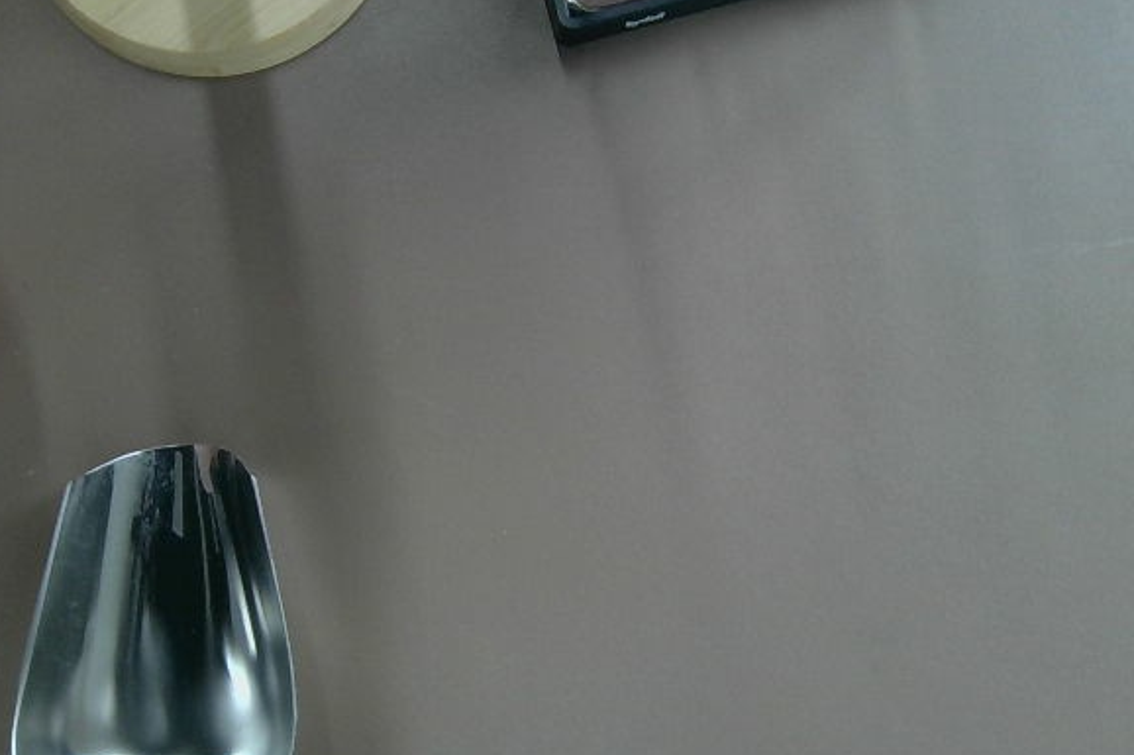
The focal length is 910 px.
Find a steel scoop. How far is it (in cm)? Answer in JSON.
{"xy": [155, 720], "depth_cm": 31.9}
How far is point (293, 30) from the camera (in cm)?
35.0
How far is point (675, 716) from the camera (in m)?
0.349
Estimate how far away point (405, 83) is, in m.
0.358
